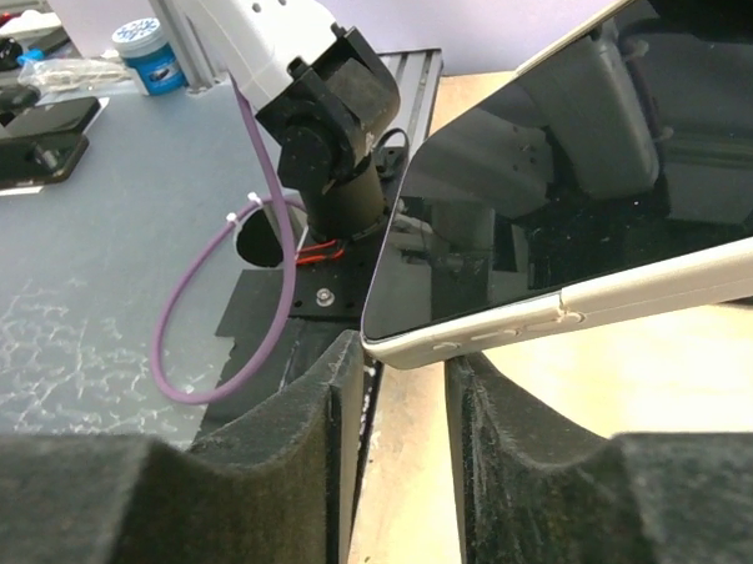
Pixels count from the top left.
Question: left or right of the gripper, the phone at pixel column 677, row 175?
Answer: right

Question: Let me know the depth of the phone at pixel column 677, row 175. Report lengths in cm.
Answer: 8.6

